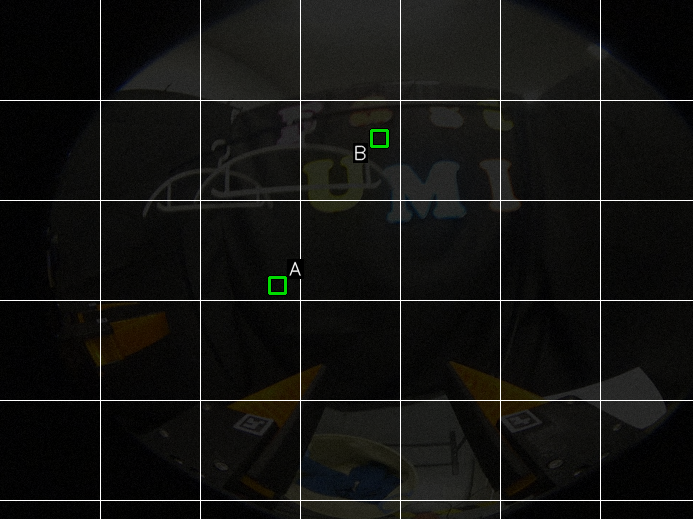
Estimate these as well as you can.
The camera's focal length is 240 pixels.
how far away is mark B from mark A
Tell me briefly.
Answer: Somewhere around 893 millimetres.
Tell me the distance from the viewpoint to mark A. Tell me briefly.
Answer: 1045 millimetres or so.
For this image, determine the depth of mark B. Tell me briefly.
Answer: 905 millimetres.
